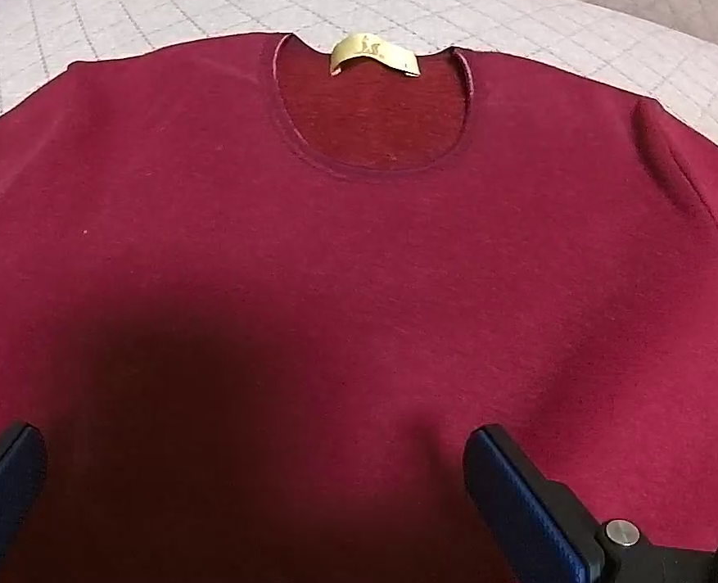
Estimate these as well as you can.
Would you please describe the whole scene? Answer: A dark red or maroon top with a round neckline and a gold-coloured label is laid out on a pale, quilted-looking surface. Two dark gripper fingers with blue inner pads reach in from the bottom of the view, and a broad shadow falls across the lower part of the garment.
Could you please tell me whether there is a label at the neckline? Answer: Yes, there is a gold-coloured label at the back of the neckline.
Give me the range from the camera to the red sweater seen at [324, 291]. (Unit: m) Answer: Roughly 0.163 meters from the viewpoint.
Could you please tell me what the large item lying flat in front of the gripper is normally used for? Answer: Wearing on the upper body
